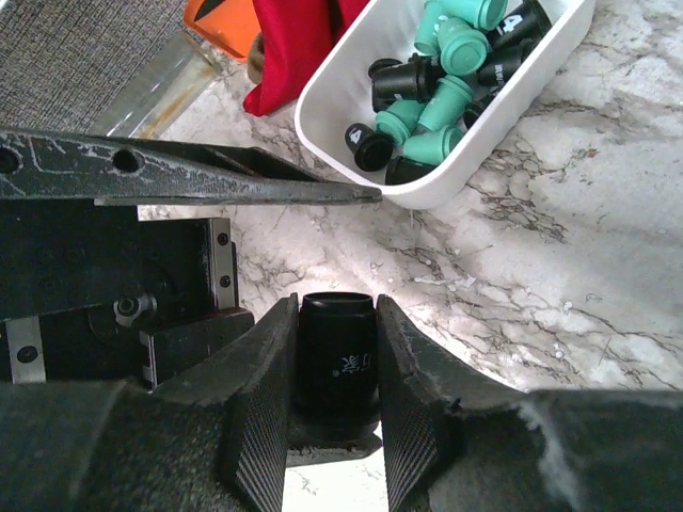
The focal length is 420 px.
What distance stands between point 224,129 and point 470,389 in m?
0.498

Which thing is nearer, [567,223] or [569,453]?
[569,453]

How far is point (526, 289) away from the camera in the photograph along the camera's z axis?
29.5 centimetres

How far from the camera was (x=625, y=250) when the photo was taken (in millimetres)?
273

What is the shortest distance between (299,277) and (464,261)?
0.150 meters

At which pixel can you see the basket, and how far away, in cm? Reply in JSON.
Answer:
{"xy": [502, 128], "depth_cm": 31.2}

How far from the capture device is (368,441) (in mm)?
146

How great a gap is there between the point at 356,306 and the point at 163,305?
0.097m

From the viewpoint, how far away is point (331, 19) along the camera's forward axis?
16.64 inches

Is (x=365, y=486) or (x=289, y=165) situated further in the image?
(x=365, y=486)

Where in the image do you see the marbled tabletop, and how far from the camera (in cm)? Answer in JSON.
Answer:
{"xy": [555, 267], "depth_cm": 29.0}

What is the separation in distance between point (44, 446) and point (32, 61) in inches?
26.98

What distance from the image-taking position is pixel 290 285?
15.36 inches

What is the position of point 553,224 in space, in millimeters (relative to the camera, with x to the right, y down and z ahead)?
(150, -24, 300)

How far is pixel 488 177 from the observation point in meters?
0.333

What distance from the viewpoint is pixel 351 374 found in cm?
13.3

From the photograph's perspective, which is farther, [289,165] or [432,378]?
[289,165]

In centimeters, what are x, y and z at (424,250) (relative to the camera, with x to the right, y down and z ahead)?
(6.5, -0.7, 34.0)

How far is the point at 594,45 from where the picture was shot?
0.325 meters
